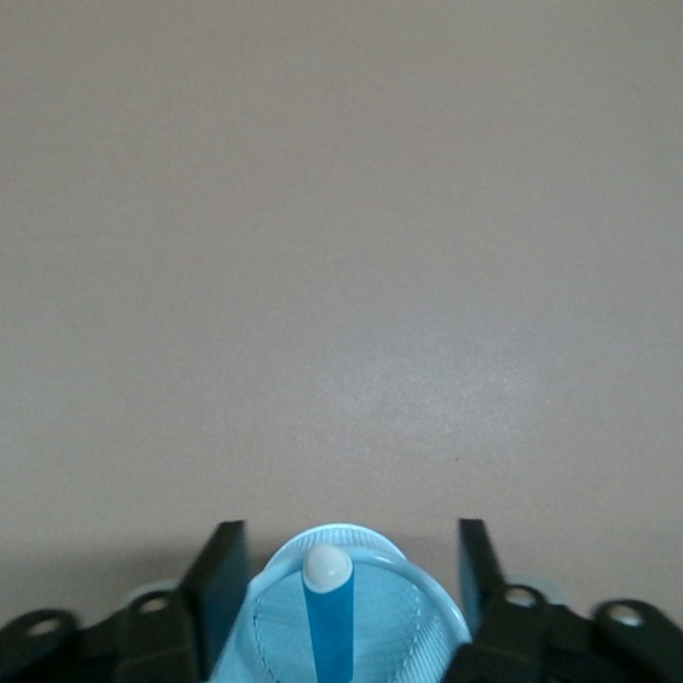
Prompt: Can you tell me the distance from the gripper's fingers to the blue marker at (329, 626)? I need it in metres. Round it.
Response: About 0.04 m straight-line.

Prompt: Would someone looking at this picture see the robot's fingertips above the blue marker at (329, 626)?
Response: Yes.

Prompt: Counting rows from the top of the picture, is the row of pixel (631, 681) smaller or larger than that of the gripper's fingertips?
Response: The row number is larger for pixel (631, 681).

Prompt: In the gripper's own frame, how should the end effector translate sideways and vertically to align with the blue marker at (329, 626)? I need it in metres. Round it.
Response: It's 0.01 m left and 0.04 m down.

